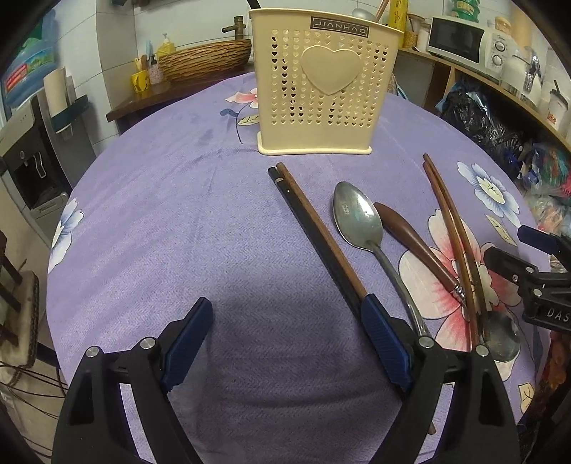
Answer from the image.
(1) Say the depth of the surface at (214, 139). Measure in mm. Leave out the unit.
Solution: 241
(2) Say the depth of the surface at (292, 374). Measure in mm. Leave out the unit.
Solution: 99
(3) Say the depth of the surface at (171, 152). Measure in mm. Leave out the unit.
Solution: 227
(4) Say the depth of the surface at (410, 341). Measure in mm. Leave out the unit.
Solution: 70
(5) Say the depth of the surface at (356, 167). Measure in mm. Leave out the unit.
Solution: 212
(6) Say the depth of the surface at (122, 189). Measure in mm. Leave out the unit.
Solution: 187
